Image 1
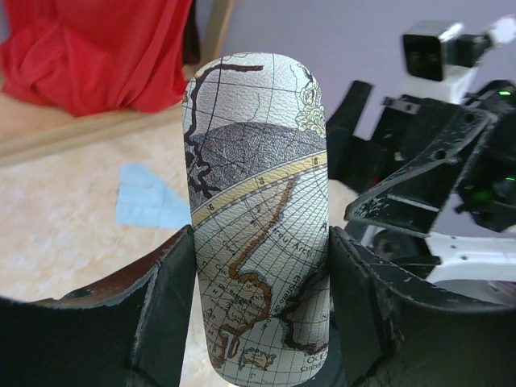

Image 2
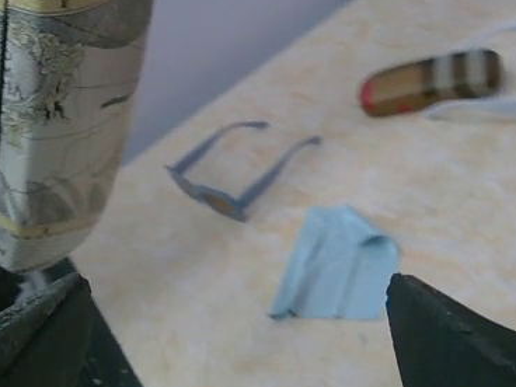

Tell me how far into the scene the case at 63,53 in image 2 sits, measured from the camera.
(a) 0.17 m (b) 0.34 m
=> a
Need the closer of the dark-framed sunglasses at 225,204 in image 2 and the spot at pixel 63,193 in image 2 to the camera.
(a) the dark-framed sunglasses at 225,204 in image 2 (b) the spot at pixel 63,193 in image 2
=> b
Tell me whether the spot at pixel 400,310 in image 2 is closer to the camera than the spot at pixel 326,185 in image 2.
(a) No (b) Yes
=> b
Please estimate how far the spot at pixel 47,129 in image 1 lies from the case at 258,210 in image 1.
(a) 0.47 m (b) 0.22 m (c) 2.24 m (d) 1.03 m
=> a
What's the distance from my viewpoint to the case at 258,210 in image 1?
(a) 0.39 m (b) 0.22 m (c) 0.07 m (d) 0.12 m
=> d
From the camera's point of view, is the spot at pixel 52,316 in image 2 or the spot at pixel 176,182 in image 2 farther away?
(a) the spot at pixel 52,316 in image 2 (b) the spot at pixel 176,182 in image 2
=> b
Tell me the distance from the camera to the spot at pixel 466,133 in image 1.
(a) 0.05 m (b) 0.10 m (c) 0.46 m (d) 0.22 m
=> d
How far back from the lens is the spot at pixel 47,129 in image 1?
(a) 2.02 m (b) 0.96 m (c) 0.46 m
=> c
